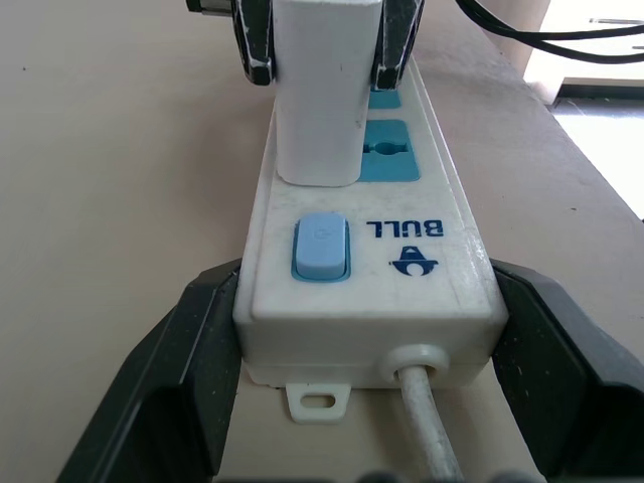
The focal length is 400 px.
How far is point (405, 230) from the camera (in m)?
0.096
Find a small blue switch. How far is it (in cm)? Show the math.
Location: (320, 235)
Endpoints: (295, 247), (346, 247)
Size in pixels = 346 − 295 = 51 px
Physical size ≈ 1.1 cm
Distance = focal length × physical size ÷ size in pixels = 400 × 1.1 ÷ 51 = 8.6 cm
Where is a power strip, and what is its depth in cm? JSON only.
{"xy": [398, 292], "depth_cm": 8.4}
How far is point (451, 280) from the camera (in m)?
0.086
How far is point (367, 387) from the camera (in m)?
0.099
